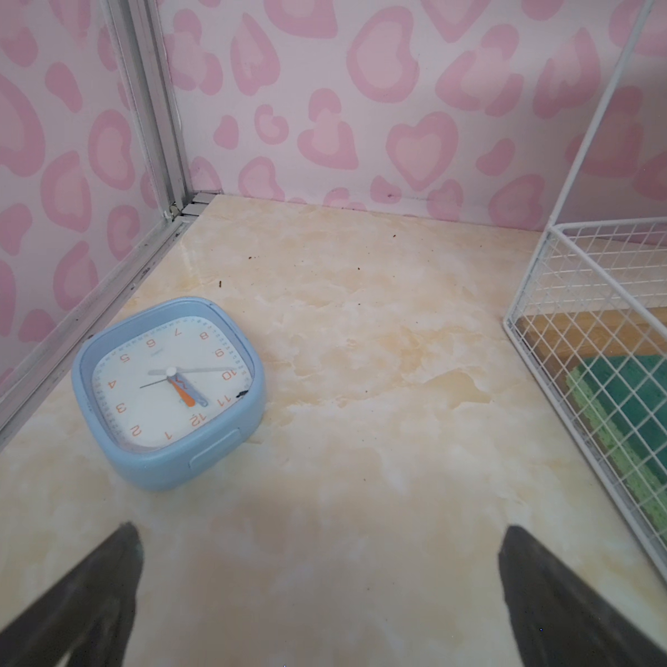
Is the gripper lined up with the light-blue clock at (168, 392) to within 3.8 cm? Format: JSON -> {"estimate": false}
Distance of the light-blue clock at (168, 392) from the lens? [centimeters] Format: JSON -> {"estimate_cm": 19.9}
